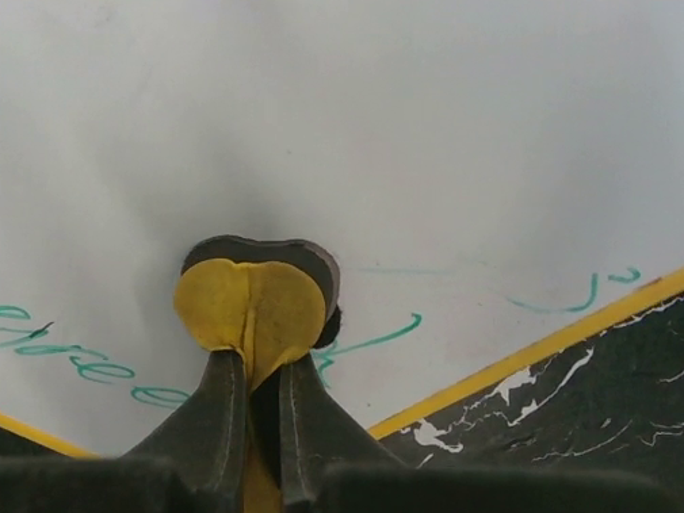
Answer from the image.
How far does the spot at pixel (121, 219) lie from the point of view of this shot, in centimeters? 13.3
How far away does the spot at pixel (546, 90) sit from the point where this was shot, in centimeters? 12.6
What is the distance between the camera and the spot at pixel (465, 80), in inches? 4.9
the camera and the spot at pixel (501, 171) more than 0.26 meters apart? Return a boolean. false
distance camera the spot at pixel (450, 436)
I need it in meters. 0.234
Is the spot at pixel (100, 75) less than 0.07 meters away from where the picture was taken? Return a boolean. false
